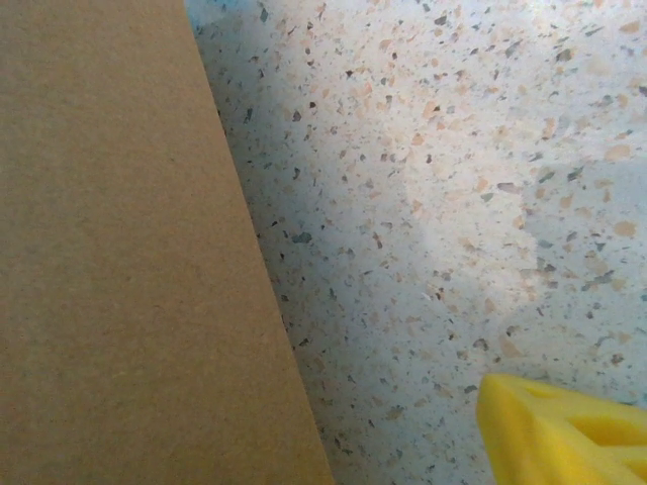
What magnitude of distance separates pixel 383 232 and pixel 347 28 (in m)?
0.060

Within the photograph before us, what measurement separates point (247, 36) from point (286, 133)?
0.124ft

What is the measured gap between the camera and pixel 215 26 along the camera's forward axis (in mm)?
140

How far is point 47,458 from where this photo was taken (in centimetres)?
5.7

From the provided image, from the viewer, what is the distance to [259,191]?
0.442 feet

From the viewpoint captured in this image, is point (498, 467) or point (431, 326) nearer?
point (498, 467)

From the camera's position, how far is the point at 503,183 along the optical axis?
0.095 m

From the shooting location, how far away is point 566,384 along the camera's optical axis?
0.091 meters

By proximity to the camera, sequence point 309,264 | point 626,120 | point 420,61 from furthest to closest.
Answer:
point 309,264, point 420,61, point 626,120

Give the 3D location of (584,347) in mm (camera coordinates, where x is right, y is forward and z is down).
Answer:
(59, 89, 23)

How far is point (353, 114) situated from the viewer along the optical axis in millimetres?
114

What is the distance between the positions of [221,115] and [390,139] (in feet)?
0.217

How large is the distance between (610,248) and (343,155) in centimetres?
7.1

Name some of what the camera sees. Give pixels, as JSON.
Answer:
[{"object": "cardboard panel", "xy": [121, 253]}]

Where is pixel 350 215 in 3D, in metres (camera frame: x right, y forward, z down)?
(0.007, 0.117, -0.009)

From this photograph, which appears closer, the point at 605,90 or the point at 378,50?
the point at 605,90

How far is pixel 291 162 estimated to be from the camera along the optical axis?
0.127 meters

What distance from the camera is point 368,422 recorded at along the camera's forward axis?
0.119 m
